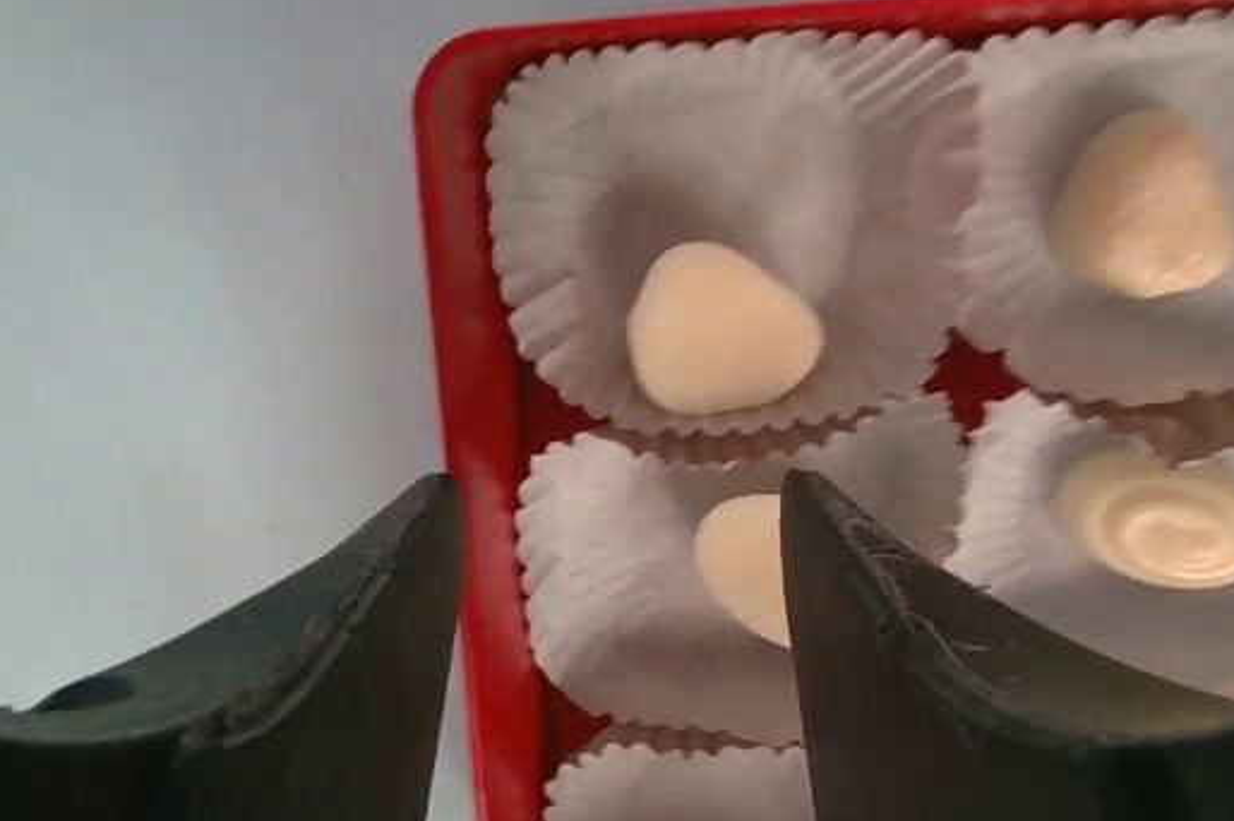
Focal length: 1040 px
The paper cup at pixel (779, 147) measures 0.08 m across.
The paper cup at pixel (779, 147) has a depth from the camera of 0.19 m.
